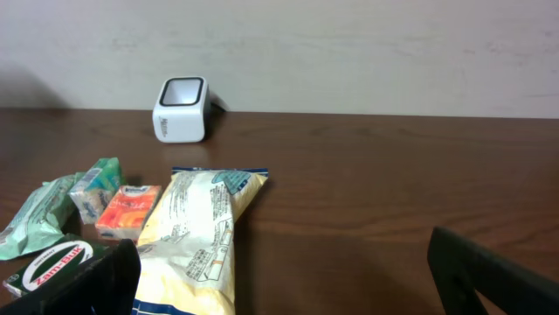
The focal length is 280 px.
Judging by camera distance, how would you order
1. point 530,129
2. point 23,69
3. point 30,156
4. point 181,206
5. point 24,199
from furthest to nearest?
point 23,69, point 530,129, point 30,156, point 24,199, point 181,206

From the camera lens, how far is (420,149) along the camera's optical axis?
0.47 meters

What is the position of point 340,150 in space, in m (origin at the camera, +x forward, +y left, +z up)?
(0.478, -0.106, 0.010)

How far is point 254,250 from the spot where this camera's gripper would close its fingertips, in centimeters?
22.0

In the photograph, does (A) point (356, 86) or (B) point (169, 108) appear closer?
(B) point (169, 108)

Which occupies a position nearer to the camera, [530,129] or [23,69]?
[530,129]

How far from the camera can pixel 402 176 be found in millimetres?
409

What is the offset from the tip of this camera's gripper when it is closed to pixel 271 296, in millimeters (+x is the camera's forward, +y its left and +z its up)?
(163, 5, -93)

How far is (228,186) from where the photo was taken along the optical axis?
0.30 meters

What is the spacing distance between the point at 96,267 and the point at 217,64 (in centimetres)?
55.6

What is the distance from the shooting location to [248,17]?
1.727ft

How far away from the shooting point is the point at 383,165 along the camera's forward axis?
0.43 meters

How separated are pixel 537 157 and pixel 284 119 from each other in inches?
16.93

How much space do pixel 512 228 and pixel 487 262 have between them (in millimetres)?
333

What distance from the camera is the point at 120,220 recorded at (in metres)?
0.30

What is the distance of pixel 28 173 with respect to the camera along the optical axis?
43.6 cm

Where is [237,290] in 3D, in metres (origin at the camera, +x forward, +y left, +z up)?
(0.263, 0.037, -0.125)

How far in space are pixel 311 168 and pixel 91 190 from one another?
0.29 m

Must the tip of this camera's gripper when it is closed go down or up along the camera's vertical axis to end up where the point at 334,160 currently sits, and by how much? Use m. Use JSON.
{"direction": "up", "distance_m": 0.028}

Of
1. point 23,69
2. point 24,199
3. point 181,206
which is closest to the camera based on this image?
point 181,206

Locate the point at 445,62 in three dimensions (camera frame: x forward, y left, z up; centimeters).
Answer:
(53.2, -31.9, 17.7)

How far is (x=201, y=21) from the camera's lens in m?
0.54

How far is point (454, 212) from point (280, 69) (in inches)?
15.46

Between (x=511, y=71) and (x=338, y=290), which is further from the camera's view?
(x=511, y=71)

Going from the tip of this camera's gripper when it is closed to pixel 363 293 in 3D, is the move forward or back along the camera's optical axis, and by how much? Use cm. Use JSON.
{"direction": "forward", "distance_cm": 16.3}

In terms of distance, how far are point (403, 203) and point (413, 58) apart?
31.6cm

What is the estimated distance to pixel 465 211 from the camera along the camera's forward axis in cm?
34.4
